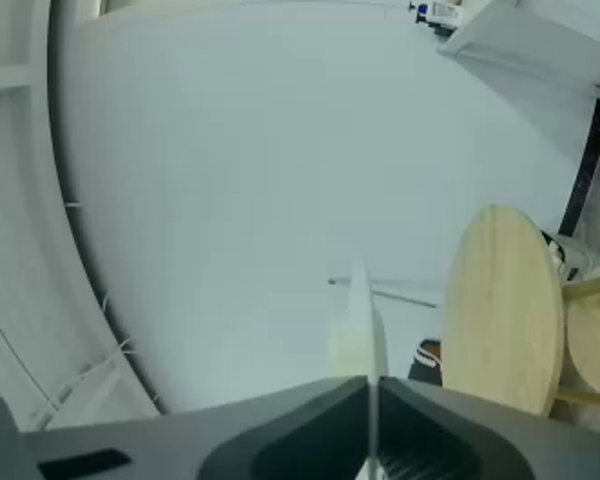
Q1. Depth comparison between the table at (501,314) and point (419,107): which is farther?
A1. point (419,107)

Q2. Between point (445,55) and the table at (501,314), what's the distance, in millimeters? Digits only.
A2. 888

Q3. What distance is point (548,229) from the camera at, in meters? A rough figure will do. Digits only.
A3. 0.88

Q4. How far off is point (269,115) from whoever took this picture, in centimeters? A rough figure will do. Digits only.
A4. 103

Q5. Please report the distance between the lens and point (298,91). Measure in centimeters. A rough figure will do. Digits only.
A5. 96

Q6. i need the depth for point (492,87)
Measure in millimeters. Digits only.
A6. 750

